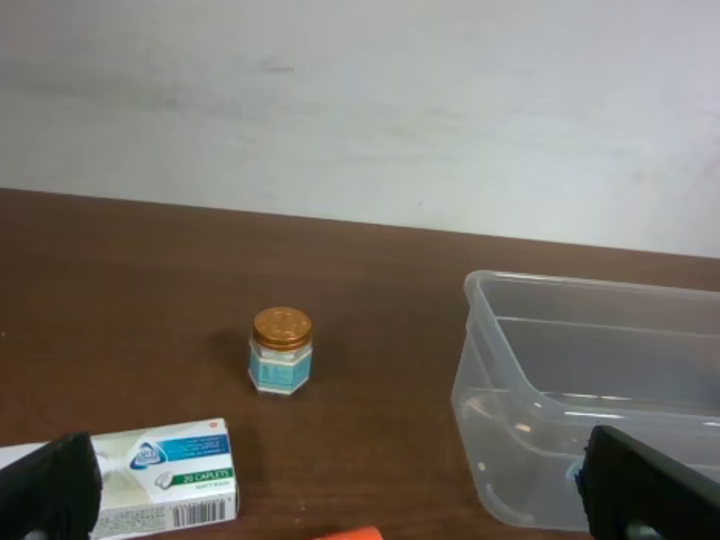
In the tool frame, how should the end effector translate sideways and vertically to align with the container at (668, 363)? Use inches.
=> right 9.5 in, down 5.8 in
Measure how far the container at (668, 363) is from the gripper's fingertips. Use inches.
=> 14.4 in
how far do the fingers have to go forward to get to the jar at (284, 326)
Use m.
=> 0.219 m
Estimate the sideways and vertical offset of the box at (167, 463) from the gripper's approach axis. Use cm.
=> left 9.3 cm, down 12.9 cm
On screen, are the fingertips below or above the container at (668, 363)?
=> below
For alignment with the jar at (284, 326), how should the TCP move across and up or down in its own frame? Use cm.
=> left 4.1 cm, down 10.5 cm
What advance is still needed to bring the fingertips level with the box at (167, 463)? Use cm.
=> 12.1 cm
